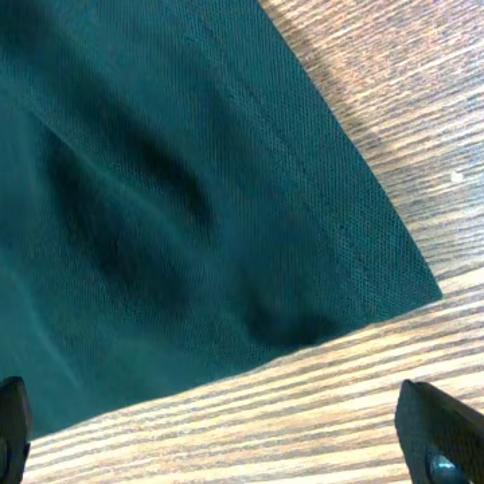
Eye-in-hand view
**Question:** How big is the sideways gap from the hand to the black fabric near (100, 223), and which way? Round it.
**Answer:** left by 4 centimeters

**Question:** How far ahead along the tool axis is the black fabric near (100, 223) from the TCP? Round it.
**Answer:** 6 centimeters

